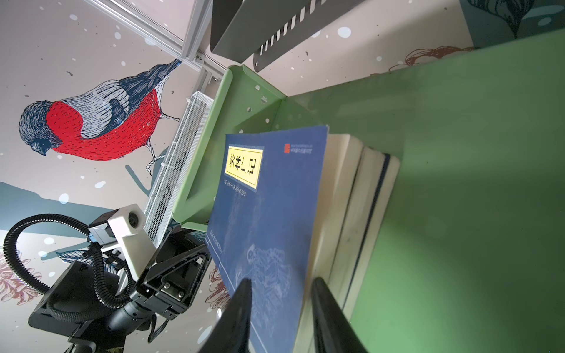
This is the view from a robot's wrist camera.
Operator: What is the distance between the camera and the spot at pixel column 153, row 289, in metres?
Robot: 0.236 metres
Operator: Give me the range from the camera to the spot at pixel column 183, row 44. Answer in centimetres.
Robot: 50.0 centimetres
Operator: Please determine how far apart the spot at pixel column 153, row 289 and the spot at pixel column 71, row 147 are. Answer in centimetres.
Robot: 49.0 centimetres
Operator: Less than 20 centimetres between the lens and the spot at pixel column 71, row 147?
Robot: no
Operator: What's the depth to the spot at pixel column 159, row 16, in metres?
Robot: 0.492 metres
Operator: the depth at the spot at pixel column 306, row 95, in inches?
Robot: 9.3 inches
